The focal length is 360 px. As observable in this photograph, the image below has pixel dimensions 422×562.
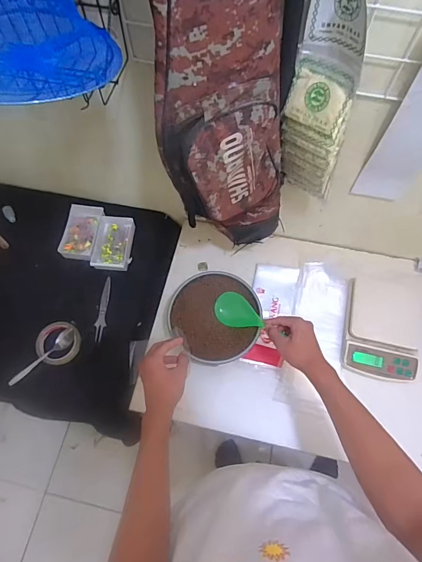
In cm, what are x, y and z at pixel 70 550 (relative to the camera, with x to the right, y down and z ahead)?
(-49.7, 95.5, 126.6)

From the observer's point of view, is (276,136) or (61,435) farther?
(61,435)

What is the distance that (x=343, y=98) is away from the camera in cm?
50.0

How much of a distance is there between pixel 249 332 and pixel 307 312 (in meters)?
0.179

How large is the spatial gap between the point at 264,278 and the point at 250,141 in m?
0.431

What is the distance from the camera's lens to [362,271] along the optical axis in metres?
0.909

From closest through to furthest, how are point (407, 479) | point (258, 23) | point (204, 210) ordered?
point (258, 23), point (407, 479), point (204, 210)

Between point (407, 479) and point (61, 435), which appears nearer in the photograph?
point (407, 479)

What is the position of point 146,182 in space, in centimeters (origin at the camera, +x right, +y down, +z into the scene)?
(-15.9, -24.3, 88.4)

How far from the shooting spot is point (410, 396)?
82.4 centimetres

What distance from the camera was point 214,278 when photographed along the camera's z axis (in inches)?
31.09

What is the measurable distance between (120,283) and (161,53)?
22.47 inches

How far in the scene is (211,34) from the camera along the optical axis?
39.3 centimetres

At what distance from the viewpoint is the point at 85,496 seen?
52.95 inches

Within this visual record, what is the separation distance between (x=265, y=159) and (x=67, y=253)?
0.555m

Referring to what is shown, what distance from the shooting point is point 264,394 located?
78.6cm

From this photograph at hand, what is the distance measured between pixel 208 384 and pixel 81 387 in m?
0.287

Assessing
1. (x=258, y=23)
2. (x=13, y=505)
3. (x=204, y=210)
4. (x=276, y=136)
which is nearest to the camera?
(x=258, y=23)

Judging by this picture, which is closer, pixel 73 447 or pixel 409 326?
pixel 409 326

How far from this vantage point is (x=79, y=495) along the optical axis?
4.399 ft

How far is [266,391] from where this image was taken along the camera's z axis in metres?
0.788

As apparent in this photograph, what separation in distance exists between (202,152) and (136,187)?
1.501 feet

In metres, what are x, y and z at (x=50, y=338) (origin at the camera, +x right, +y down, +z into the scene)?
(-0.369, 0.132, 0.820)
